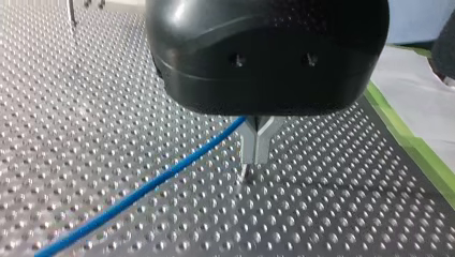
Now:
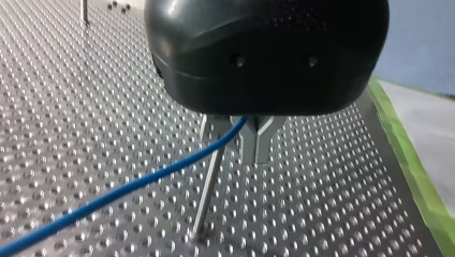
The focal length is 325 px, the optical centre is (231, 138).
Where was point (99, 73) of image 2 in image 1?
[110, 68]
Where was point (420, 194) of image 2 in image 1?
[391, 126]
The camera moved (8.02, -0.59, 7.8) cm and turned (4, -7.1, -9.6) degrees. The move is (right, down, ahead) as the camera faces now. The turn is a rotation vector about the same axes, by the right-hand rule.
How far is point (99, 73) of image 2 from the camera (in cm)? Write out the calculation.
Same point in image 1: (110, 68)
Lens distortion: small
Without the rotation = (110, 68) rotated by (-4, 7.1, 9.6) degrees = (166, 78)
Shift in x = 166 - 99 = 67 px
Pixels from centre = 166 - 231 = -65 px
Depth = (focal length * move right - pixels from centre * move ahead) / shift = (325 * 8.02 - (-65) * 7.8) / 67 = (2606.5 - (-507)) / 67 = 3113.5 / 67 = 46.5 cm
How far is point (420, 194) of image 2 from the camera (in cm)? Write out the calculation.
Same point in image 1: (391, 126)
Lens distortion: small
Without the rotation = (391, 126) rotated by (-4, 7.1, 9.6) degrees = (443, 181)
Shift in x = 443 - 420 = 23 px
Pixels from centre = 443 - 231 = 212 px
Depth = (focal length * move right - pixels from centre * move ahead) / shift = (325 * 8.02 - 212 * 7.8) / 23 = (2606.5 - 1653.6) / 23 = 952.9 / 23 = 41.4 cm
